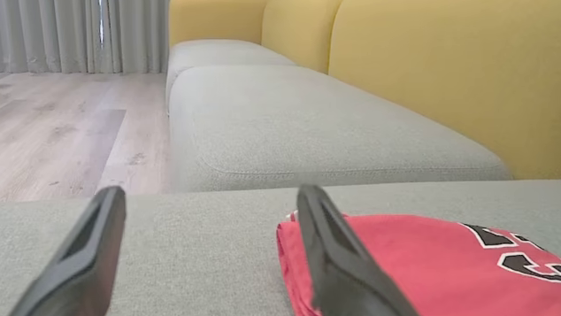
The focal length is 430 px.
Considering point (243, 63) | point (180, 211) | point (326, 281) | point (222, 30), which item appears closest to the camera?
point (326, 281)

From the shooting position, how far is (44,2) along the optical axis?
125.20 inches

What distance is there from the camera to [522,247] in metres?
0.332

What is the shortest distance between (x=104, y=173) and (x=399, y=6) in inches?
41.67

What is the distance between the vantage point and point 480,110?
925 mm

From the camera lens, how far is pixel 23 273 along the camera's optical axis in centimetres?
29.4

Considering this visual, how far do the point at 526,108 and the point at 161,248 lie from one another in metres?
0.725

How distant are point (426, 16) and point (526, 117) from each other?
411 mm

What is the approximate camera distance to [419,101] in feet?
3.700

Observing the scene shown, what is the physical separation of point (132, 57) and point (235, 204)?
11.050 ft

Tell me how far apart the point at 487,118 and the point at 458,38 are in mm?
202

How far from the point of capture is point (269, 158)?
68.3 cm

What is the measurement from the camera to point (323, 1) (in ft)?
5.879

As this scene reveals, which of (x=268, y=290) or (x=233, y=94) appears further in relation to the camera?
(x=233, y=94)

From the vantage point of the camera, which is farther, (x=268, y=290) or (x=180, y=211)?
(x=180, y=211)

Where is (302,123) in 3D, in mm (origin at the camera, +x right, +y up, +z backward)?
(37, 63, -806)

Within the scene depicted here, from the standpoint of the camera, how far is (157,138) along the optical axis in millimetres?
1847

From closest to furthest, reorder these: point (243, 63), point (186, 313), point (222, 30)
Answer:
point (186, 313), point (243, 63), point (222, 30)

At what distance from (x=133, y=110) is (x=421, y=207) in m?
2.122

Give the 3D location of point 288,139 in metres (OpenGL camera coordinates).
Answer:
(0.011, 0.032, -0.742)

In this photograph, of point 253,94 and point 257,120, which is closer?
point 257,120

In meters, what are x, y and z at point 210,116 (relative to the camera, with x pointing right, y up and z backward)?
(-0.147, 0.087, -0.890)

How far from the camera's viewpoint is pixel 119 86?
2.949 metres
